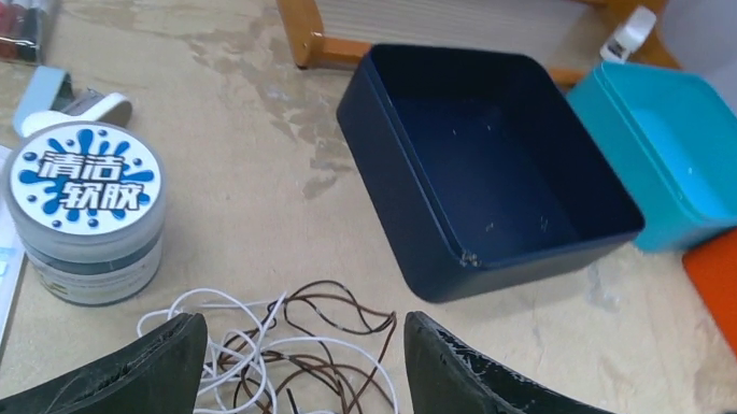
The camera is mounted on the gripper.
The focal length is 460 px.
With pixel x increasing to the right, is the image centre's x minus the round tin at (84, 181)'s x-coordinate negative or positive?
positive
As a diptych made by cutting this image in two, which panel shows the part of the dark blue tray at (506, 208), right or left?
right
